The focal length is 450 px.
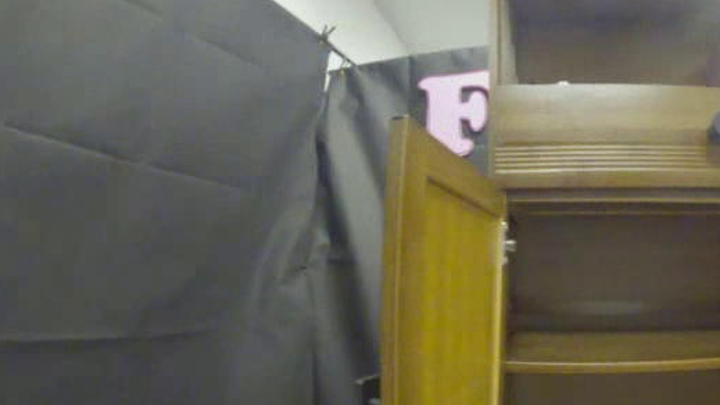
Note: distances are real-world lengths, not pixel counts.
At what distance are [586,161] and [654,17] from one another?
490mm

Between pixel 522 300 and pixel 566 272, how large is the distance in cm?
9.8

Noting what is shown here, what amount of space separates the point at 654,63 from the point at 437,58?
2.706 ft

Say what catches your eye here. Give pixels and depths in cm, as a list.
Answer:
- brown wooden shoe cabinet [684,149]: 39.2 cm

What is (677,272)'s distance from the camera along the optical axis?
625 millimetres

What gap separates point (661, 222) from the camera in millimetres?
660

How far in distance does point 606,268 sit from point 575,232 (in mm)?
95

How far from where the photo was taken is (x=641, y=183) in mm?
404

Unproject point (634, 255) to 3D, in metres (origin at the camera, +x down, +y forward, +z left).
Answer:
(0.102, 0.666, -0.479)

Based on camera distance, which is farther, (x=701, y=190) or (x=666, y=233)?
(x=666, y=233)

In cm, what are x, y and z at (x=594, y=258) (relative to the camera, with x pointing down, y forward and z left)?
(10.9, 69.4, -40.9)

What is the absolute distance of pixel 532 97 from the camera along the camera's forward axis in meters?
0.507

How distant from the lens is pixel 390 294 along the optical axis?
25.0 centimetres

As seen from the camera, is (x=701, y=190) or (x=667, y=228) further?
(x=667, y=228)

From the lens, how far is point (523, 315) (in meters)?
0.721

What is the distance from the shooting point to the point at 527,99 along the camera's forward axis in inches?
20.05

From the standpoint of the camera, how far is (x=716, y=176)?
363 millimetres
